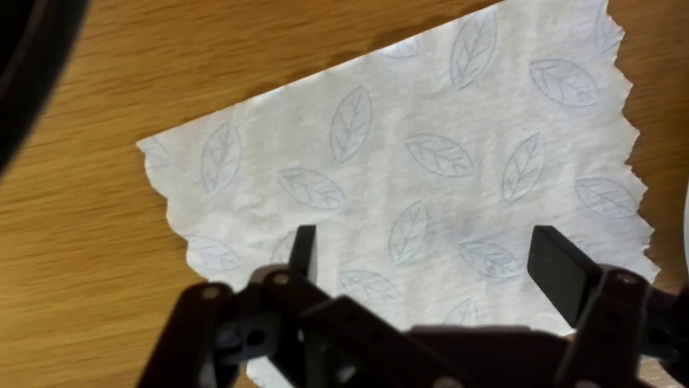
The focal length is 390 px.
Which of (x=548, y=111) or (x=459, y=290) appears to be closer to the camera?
(x=548, y=111)

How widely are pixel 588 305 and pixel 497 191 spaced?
12.4cm

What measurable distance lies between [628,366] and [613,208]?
172 mm

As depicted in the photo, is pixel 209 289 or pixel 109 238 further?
pixel 109 238

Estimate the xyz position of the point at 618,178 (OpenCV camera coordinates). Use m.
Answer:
(0.145, -0.009, 0.211)

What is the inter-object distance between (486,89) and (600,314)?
0.438 feet

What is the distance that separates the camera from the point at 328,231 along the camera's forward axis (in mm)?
219

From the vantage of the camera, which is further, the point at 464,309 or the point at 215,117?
the point at 464,309

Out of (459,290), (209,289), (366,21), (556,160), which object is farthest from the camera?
(459,290)

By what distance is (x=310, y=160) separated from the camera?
0.207 m

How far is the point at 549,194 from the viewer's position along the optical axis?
0.214 metres

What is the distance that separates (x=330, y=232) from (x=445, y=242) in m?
0.065

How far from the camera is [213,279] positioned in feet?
0.754

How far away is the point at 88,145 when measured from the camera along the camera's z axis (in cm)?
20.2

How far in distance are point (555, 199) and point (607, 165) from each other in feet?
0.101

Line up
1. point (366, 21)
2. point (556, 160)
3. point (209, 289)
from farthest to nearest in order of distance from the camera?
point (556, 160) > point (366, 21) > point (209, 289)

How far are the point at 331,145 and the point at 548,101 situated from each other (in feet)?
0.368

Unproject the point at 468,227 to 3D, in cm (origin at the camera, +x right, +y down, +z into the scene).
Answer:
(6.7, 1.8, 22.0)

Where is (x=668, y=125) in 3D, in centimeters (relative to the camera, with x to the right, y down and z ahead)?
(16.6, -3.6, 20.4)

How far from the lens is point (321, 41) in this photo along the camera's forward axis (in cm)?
19.0

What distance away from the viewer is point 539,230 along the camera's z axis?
15.3 centimetres

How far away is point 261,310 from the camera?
0.111 metres

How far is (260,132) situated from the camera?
0.661 ft
